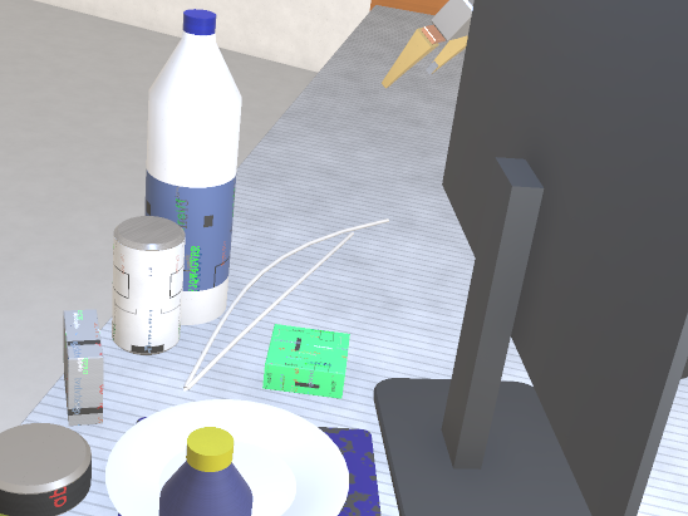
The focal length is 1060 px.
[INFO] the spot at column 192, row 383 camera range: 993 millimeters.
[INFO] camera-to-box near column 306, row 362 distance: 1001 millimeters.
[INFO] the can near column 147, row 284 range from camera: 990 millimeters.
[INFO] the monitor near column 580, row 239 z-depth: 719 millimeters.
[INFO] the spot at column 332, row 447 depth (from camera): 908 millimeters.
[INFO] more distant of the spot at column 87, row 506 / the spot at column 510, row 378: The spot at column 510, row 378.
